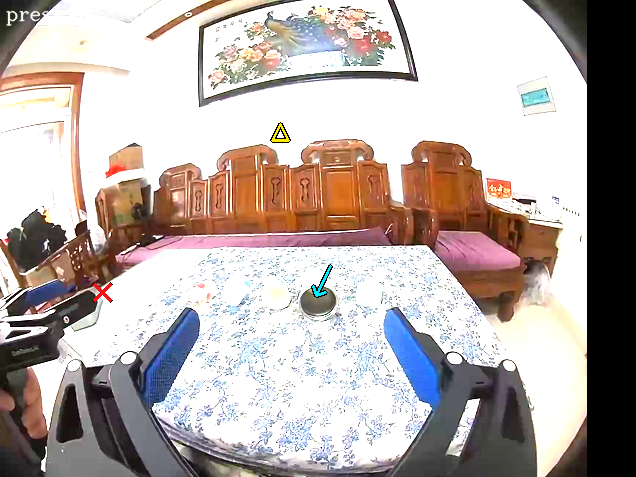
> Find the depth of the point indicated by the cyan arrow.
About 52.8 centimeters
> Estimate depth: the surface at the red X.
About 68.1 centimeters
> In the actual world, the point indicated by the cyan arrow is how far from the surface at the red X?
About 86.7 centimeters
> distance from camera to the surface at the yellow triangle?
About 156.5 centimeters
